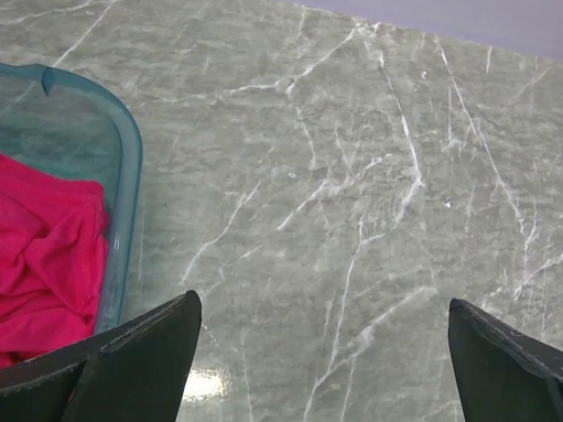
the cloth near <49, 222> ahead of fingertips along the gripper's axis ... 14.6 centimetres.
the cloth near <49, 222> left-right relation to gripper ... Left.
